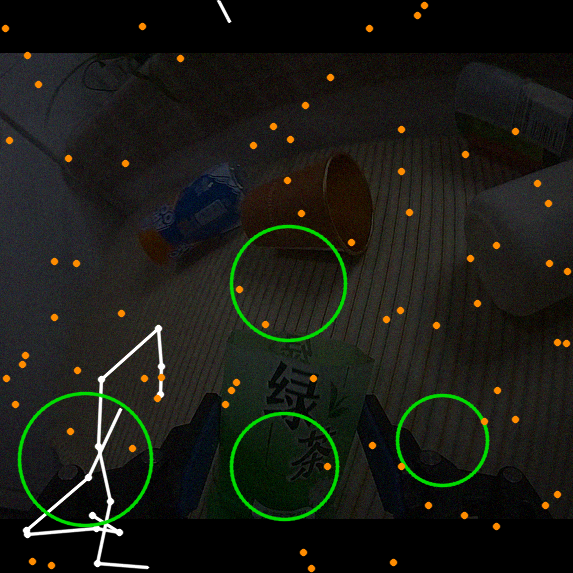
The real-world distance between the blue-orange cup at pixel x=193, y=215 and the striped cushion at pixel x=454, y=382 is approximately 254 millimeters.
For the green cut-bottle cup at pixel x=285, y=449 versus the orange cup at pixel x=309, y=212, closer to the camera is the green cut-bottle cup.
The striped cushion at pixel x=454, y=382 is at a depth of 143 millimeters.
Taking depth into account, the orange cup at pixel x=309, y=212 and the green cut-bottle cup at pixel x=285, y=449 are 138 millimeters apart.
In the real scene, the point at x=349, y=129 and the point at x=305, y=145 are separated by 61 millimeters, point to point.
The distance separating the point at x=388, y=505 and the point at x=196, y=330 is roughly 228 millimeters.
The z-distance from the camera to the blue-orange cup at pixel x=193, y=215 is 271 millimeters.
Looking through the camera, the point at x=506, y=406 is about 120 millimeters away.
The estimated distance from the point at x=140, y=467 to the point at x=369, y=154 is 305 millimeters.
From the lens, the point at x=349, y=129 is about 302 millimeters away.
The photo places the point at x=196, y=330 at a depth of 262 millimeters.
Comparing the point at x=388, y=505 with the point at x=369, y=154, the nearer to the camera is the point at x=388, y=505.
